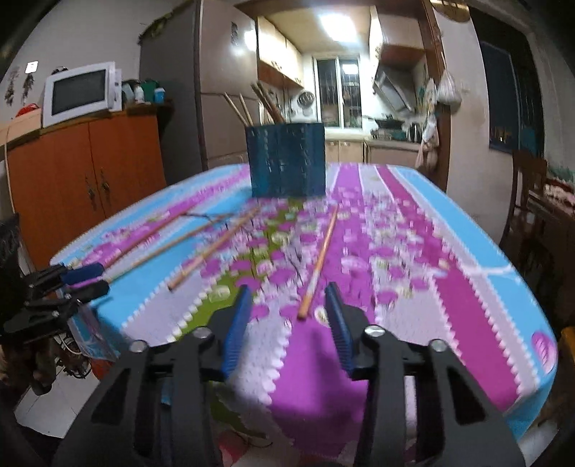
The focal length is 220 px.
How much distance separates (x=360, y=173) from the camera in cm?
59.0

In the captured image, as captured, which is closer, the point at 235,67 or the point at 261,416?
the point at 261,416

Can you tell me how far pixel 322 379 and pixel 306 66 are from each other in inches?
158.27

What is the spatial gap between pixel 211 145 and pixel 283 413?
112.5cm

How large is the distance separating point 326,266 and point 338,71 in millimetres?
3911

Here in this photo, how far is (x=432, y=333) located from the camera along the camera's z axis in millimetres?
122

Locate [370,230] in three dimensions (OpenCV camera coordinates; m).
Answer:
(0.105, -0.010, 0.271)

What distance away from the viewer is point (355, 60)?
265.5cm

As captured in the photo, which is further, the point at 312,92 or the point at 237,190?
the point at 312,92

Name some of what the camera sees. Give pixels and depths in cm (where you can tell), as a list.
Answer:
- orange cabinet [72, 169]
- microwave [80, 92]
- fridge [216, 90]: 91.2 cm

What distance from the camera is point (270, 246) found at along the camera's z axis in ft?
0.819

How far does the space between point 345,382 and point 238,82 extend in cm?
141.9

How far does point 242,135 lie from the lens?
1191 millimetres

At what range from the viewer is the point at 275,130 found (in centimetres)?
34.3

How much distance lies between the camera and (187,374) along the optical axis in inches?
2.21

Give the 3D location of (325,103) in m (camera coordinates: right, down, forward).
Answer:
(0.612, -2.249, 3.182)

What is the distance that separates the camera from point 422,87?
1.391 m

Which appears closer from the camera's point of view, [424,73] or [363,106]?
[424,73]
